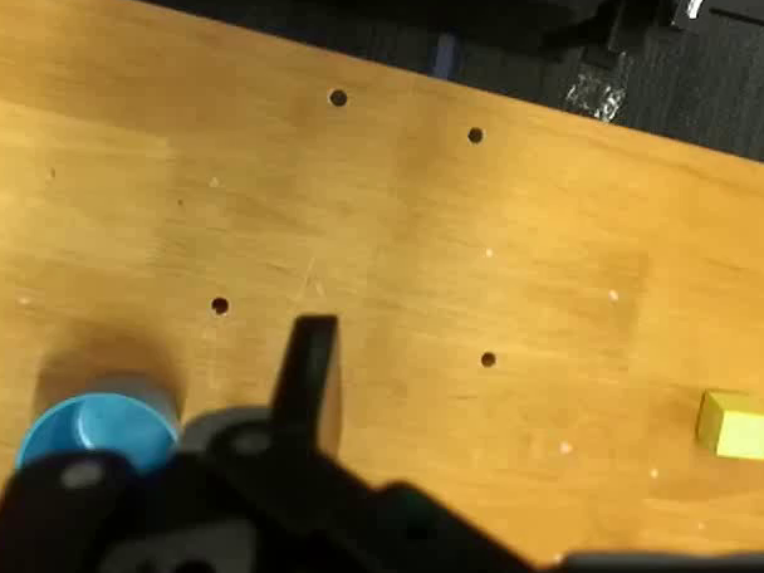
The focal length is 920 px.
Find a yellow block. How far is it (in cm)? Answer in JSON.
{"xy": [736, 420], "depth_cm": 57.1}
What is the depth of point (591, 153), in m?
0.552
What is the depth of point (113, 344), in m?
0.515
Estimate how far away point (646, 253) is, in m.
0.564
